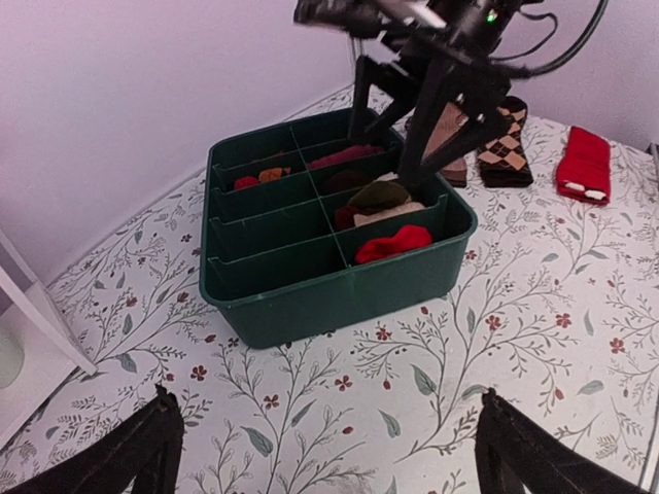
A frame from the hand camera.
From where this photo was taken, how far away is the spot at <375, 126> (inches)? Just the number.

11.7

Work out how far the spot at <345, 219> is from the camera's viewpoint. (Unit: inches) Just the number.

13.8

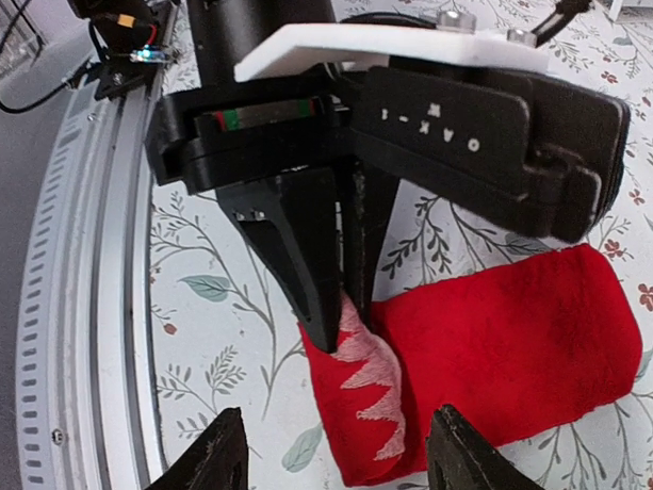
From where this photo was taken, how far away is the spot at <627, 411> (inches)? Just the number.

4.9

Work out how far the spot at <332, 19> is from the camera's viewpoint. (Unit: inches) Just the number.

4.7

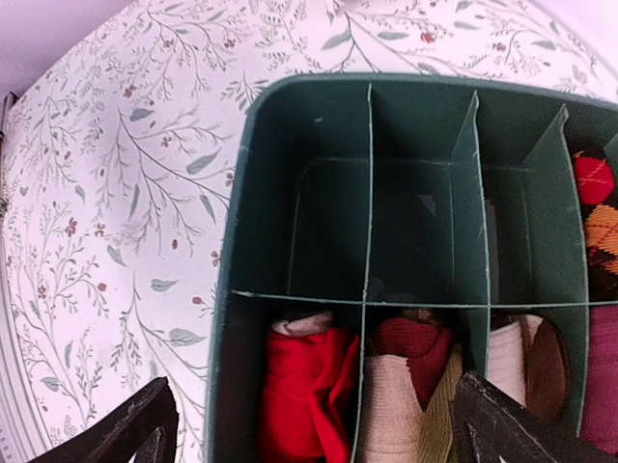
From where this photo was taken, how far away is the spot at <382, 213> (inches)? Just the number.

8.6

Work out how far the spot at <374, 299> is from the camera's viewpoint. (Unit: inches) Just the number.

8.0

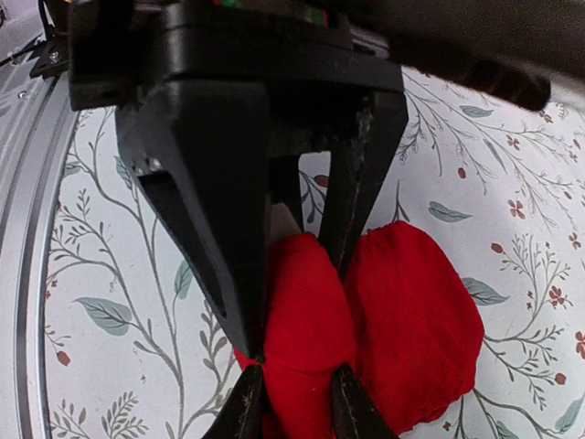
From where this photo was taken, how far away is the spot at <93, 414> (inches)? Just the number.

3.8

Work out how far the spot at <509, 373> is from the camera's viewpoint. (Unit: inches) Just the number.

4.3

